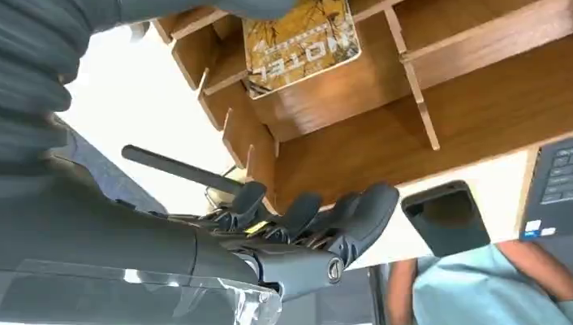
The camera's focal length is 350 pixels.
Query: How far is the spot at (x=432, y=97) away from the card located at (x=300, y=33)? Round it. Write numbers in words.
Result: Ten centimetres
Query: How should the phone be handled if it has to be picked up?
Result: Grip it gently by its edges, without pressing hard on its glossy face, and keep it level so it doesn't slip.
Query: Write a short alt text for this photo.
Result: A dark robotic hand reaches near a wooden shelf unit, with a phone, part of a laptop and a person in light blue nearby.
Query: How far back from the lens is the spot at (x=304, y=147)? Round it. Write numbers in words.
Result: Twenty-three centimetres
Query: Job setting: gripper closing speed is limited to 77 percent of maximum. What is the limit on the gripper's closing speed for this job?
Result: The gripper's closing speed is limited to 77 percent of maximum.
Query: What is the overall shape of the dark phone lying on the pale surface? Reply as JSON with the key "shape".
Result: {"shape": "rectangle with rounded corners"}
